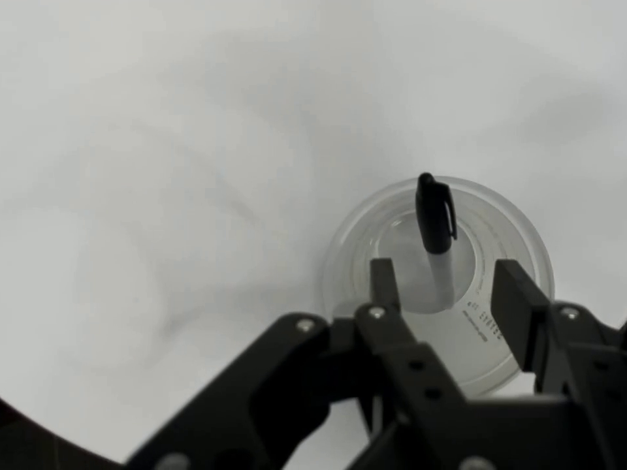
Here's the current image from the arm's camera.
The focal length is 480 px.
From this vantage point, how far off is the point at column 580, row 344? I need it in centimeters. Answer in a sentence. The distance between the lens and the point at column 580, row 344 is 10.1 centimeters.
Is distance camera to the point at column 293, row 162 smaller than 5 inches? No.
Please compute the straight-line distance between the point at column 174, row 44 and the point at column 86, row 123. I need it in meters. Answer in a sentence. The actual distance between the point at column 174, row 44 and the point at column 86, row 123 is close to 0.077 meters.
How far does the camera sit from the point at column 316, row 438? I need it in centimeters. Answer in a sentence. Looking through the camera, the point at column 316, row 438 is about 31.7 centimeters away.
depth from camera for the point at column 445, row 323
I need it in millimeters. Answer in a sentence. From the viewpoint of this photo, the point at column 445, row 323 is 279 millimeters away.
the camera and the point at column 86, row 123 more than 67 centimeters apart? No.
